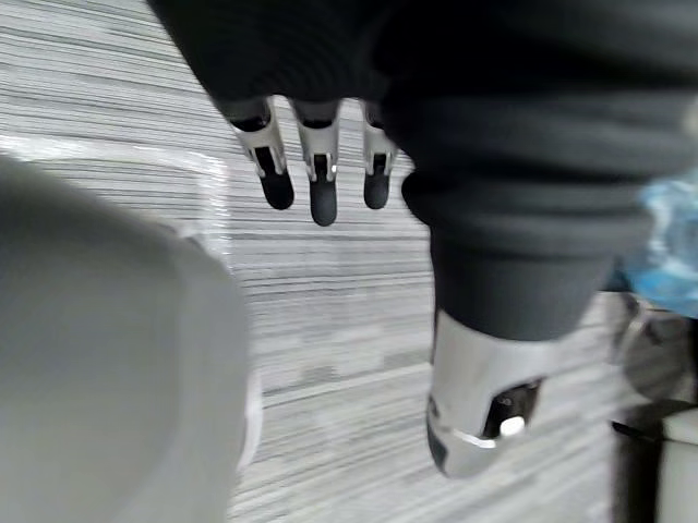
Camera-to-point at (21, 385) range? No need to be exact. Write numbers in words.
Answer:
Three inches.
closer one? the point at (483, 112) / the point at (681, 427)
Answer:
The point at (483, 112).
Which is farther away in this picture, the point at (189, 299) or the point at (370, 460)?
Answer:
The point at (370, 460).
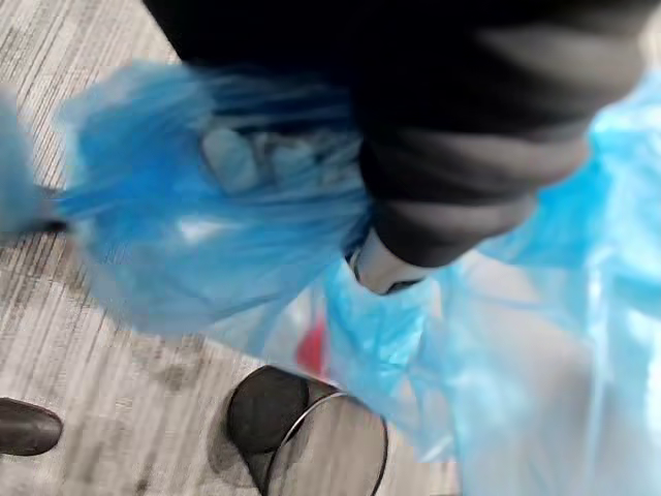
Camera-to-point at (290, 122) range? No need to be exact. Write numbers in words.
Answer:
Three inches.
closer one? the point at (275, 166) / the point at (472, 37)
Answer:
The point at (472, 37).
Which is farther away in this picture, the point at (21, 65) or the point at (562, 51)?
Answer:
The point at (21, 65).
